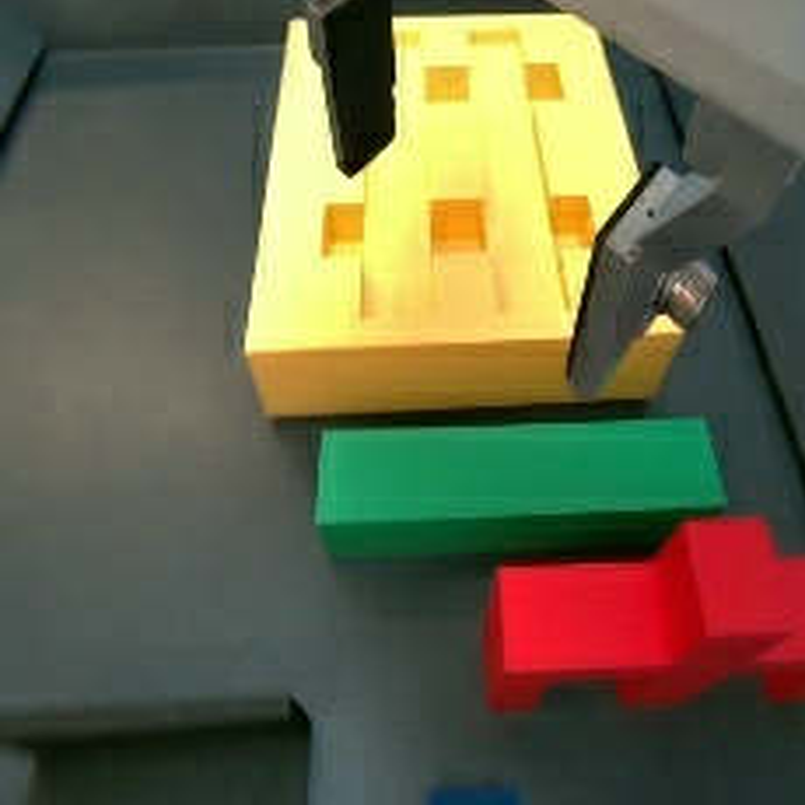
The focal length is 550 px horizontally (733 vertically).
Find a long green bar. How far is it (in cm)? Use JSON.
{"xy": [484, 488], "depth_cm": 26.5}
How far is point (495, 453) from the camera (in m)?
0.273
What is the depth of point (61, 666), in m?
0.259
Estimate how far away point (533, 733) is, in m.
0.252
